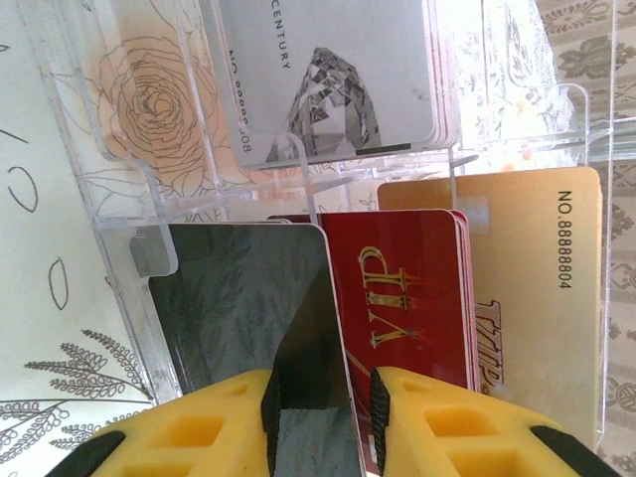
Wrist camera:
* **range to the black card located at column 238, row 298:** 9.3 centimetres.
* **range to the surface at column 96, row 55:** 10.1 centimetres.
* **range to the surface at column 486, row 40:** 27.1 centimetres.
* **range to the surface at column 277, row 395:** 9.0 centimetres.
